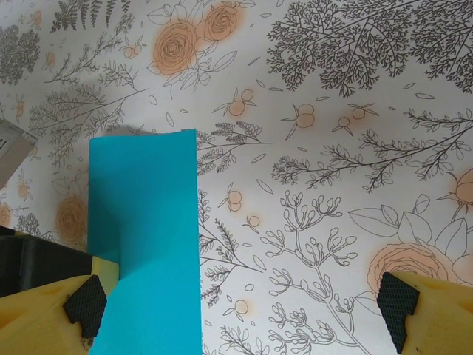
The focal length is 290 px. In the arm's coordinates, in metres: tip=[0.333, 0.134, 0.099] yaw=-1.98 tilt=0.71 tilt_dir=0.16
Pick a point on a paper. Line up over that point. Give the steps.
Paper: pixel (144, 244)
Spot straight below the gripper: (302, 255)
Gap right in the picture ≈ -0.118 m
Gap up in the picture ≈ 0.005 m
Picture right, in the arm's axes = (cos(yaw), sin(yaw)) = (cos(-1.98), sin(-1.98)) = (-0.398, -0.917)
Picture up, in the arm's axes = (-sin(yaw), cos(yaw)) = (0.917, -0.398)
Move = gap right × picture right + gap up × picture up = -0.118 × (-0.398, -0.917) + 0.005 × (0.917, -0.398) = (0.052, 0.106) m
Goal = tip + move = (0.333, 0.134) + (0.052, 0.106) = (0.385, 0.240) m
Distance to move = √(0.052² + 0.106²) = 0.118 m
Lined up to begin with (within 0.02 m)? 0.118 ≥ 0.02, so no
